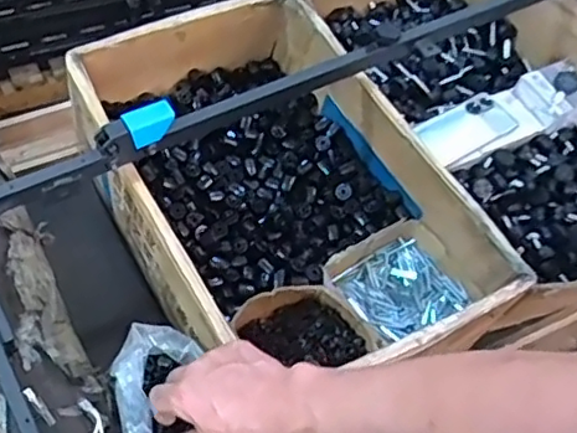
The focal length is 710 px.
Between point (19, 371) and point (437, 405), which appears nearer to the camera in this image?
point (437, 405)

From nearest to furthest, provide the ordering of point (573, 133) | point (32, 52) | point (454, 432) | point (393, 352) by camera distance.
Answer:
point (454, 432) < point (393, 352) < point (573, 133) < point (32, 52)

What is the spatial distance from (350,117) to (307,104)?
0.312 ft

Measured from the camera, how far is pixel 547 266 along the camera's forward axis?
945mm

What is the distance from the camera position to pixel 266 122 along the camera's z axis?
1.01m

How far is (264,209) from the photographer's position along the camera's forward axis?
957 mm

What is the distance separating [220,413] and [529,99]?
0.70 meters

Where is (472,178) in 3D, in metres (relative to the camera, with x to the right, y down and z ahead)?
(0.245, -0.052, 1.018)

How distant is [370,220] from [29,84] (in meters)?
1.23

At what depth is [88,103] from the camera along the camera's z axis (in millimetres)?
827

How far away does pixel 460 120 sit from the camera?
1.06 meters

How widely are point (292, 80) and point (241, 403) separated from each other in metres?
0.54

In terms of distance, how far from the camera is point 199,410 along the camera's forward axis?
0.58 meters

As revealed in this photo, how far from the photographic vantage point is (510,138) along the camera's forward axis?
102.8cm

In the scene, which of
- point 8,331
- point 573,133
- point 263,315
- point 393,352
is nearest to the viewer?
point 8,331

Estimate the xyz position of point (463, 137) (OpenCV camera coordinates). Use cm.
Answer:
(23.9, -11.1, 104.6)

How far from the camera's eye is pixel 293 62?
106.7cm

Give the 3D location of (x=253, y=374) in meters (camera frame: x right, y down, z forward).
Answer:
(-0.030, 0.132, 0.591)

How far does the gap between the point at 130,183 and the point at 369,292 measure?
332 mm

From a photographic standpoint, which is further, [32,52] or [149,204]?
[32,52]

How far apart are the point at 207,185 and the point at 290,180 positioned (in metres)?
0.12

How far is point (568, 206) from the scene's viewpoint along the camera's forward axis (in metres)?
1.01

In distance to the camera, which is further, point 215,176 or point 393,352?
point 215,176
